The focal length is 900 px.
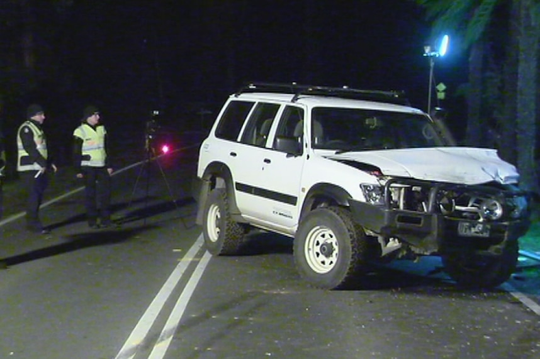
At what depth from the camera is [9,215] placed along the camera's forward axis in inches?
599

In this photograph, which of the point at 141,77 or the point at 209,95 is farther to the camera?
the point at 209,95

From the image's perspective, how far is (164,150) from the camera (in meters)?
15.6

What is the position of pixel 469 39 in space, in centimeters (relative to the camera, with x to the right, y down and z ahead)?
(324, -228, 1464)

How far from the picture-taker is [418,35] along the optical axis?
44875 mm

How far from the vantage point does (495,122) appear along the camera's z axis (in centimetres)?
2891

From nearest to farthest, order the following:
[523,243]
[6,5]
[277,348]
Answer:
[277,348] < [523,243] < [6,5]

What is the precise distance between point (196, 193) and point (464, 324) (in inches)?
198

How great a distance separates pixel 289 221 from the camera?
10086mm

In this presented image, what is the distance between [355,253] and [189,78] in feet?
155

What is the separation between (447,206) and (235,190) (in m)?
3.14

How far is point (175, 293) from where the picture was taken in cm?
916

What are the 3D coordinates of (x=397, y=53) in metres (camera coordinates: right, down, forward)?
(7.22, -7.13, 51.12)

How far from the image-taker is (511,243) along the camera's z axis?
360 inches

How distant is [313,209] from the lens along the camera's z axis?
9781 mm

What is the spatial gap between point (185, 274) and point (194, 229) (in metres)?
3.60

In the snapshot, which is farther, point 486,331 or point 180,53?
point 180,53

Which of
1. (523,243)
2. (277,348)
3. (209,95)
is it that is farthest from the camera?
(209,95)

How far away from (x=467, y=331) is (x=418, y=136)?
3.34m

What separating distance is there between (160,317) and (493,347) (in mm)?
2916

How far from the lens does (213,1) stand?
52.0 meters

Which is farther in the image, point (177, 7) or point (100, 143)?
point (177, 7)

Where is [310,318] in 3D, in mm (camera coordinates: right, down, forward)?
(366, 1254, 8133)
